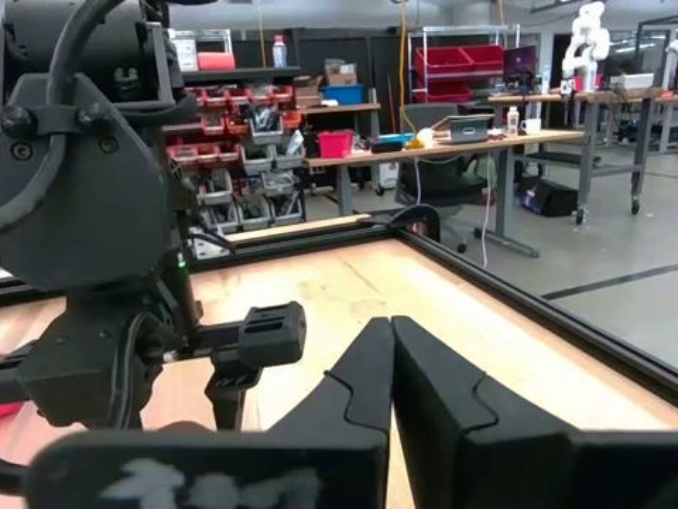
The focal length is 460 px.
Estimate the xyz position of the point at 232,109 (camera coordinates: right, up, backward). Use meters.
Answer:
(-0.495, 0.672, -2.120)

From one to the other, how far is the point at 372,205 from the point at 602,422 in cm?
314.6

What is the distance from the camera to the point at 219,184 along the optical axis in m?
2.233

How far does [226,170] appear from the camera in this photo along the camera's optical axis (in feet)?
7.212

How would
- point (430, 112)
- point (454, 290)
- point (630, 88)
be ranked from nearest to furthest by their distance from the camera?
1. point (454, 290)
2. point (430, 112)
3. point (630, 88)

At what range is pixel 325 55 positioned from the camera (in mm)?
4079

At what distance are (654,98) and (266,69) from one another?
3056mm

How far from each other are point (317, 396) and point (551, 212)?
4.098 metres

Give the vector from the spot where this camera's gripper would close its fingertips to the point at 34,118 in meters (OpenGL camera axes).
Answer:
(-0.122, 0.068, -0.057)

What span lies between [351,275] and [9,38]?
0.500m

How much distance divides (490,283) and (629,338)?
1.770 m

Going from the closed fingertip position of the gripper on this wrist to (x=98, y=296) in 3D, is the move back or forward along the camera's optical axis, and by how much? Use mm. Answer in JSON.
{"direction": "forward", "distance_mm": 127}

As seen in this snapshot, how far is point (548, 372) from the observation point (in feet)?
1.332

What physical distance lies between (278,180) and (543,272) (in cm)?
162.5

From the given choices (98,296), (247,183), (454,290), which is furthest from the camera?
(247,183)

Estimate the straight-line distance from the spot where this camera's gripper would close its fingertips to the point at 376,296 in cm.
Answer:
47.4

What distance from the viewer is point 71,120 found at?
0.168 m

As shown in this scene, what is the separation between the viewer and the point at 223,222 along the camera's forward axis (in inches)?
90.68

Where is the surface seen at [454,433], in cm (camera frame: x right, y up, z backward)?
(1.5, -2.4, -6.0)

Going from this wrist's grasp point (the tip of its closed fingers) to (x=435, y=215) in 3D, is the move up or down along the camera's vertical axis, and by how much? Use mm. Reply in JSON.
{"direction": "up", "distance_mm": 88}

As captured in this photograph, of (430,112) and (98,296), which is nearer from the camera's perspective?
(98,296)

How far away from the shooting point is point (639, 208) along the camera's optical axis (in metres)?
3.755

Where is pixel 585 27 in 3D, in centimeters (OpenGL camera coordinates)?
(172.6, 158.9, -315.4)

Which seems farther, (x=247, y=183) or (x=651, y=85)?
(x=651, y=85)

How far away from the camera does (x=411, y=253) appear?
71.7cm

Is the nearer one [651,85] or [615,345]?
[615,345]

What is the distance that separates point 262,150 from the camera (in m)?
2.193
